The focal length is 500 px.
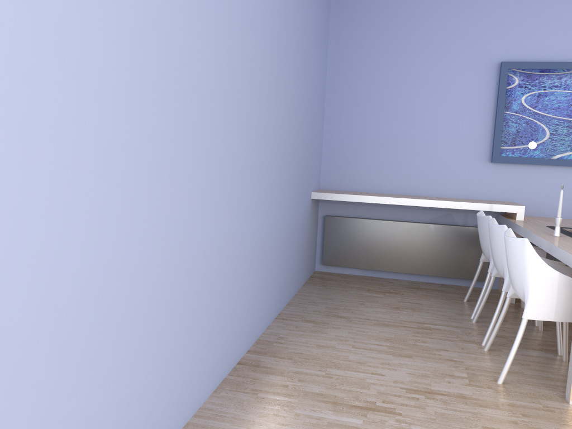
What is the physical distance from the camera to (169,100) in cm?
175

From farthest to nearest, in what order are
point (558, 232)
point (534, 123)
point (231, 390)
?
point (534, 123), point (558, 232), point (231, 390)

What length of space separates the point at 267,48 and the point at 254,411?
1.95 m

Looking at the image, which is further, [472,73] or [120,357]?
[472,73]

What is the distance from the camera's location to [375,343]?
3.16 metres

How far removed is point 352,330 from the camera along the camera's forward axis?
338 cm

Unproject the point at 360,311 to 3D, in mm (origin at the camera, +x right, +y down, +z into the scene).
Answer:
(570, 746, 3812)

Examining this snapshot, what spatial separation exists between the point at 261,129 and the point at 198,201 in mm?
945

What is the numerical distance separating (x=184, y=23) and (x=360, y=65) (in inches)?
129

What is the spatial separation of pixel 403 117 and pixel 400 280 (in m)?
1.58

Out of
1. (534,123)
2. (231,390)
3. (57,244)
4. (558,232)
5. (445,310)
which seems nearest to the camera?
(57,244)

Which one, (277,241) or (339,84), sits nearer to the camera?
(277,241)

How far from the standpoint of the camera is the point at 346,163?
493 centimetres

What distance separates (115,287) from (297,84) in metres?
2.55

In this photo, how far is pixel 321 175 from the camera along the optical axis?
4999mm

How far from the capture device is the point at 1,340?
3.54 ft

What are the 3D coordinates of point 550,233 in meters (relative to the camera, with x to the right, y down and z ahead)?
(1.83, 0.13, 3.43)

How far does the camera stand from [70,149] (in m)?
1.26

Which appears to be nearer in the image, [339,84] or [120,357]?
[120,357]

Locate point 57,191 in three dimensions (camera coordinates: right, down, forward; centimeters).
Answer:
(-56, -6, 122)

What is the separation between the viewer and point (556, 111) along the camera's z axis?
4380 mm

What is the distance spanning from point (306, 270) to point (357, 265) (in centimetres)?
61

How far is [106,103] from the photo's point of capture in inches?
54.7
